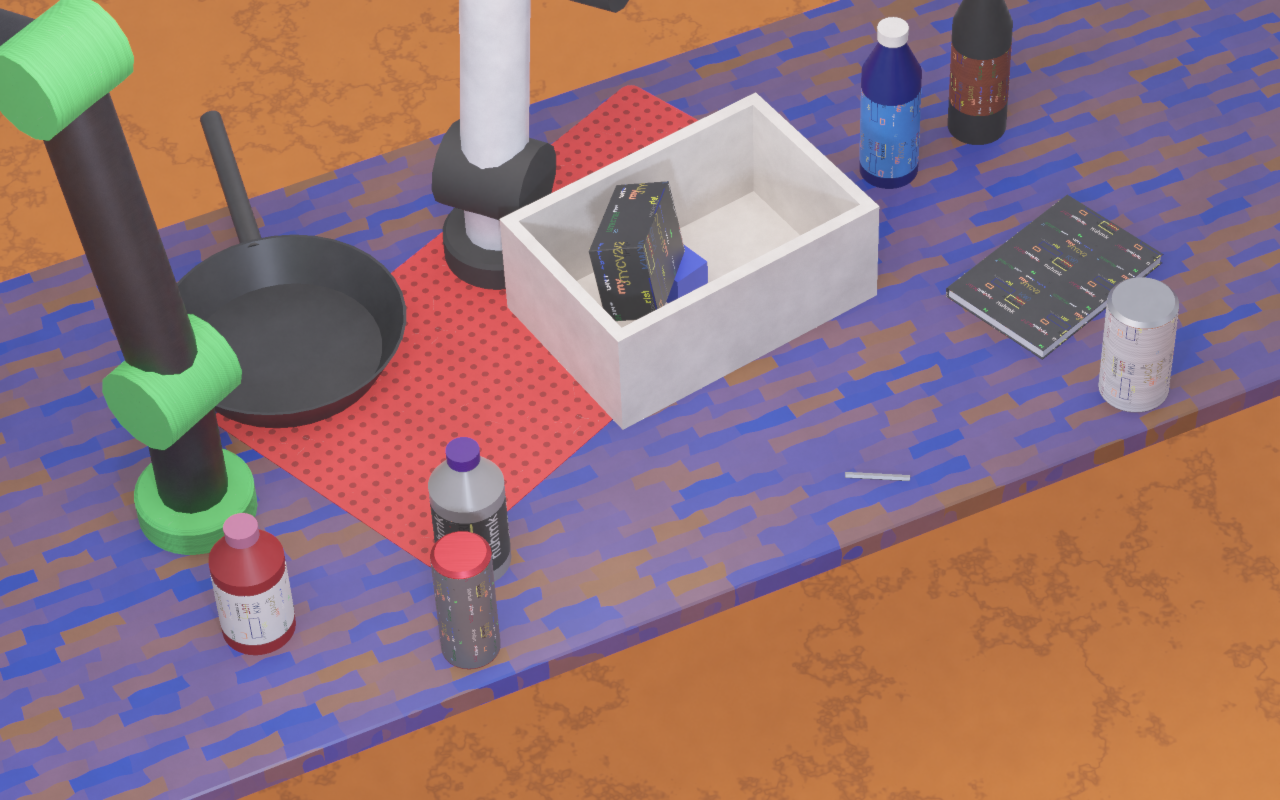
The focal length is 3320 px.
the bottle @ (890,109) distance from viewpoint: 10.7 feet
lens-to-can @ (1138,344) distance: 10.0 feet
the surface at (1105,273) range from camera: 10.6 feet
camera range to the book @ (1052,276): 10.6 feet
